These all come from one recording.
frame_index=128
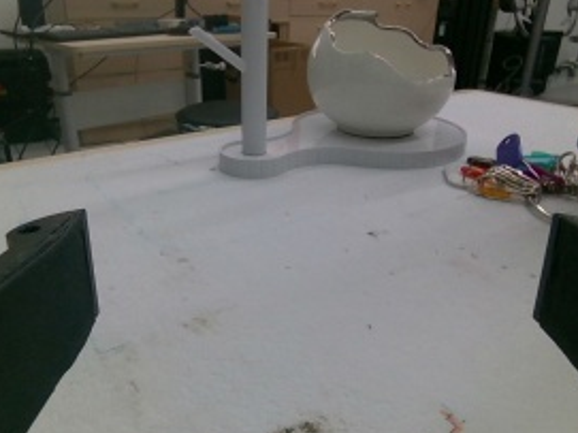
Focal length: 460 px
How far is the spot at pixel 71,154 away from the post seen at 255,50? 0.193 m
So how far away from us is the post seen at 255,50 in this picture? 0.340 m
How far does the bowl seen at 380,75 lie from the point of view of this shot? 0.380 m
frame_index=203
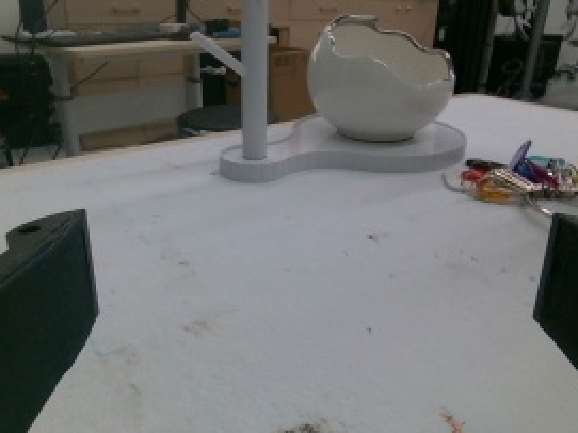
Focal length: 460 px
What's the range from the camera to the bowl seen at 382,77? 0.381 m
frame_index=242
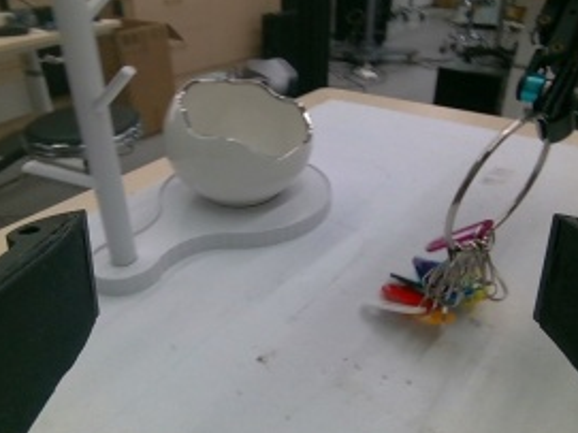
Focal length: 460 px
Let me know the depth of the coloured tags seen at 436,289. 0.304 m
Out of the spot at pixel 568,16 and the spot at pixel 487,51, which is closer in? the spot at pixel 568,16
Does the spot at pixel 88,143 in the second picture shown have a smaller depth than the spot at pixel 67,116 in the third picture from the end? no
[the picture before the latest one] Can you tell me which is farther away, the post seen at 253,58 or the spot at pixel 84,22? the spot at pixel 84,22
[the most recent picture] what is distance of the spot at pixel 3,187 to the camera 1.843 m
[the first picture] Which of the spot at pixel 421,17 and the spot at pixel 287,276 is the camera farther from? the spot at pixel 421,17
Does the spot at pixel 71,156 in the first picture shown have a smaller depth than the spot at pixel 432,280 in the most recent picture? no
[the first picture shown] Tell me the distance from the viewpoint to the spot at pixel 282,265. 0.247 m
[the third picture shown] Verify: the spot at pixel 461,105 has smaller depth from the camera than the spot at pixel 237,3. yes
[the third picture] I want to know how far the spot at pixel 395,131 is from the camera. 0.629 m
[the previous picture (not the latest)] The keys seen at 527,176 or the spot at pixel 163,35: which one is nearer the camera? the keys seen at 527,176
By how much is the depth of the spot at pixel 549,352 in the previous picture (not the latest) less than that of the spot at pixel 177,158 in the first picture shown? 0.208 m
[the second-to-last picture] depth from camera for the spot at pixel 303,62 2.275 m
